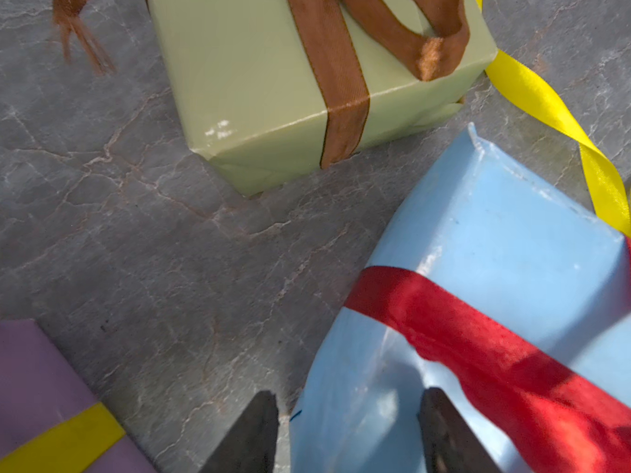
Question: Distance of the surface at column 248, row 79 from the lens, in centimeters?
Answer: 12.1 centimeters.

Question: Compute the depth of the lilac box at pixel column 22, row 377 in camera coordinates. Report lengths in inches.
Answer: 5.3 inches.

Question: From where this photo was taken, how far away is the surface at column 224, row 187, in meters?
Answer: 0.180 meters.

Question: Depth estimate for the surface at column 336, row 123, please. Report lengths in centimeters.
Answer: 12.8 centimeters.

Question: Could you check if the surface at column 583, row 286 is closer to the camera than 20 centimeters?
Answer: Yes.

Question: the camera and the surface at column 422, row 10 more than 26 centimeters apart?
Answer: No.

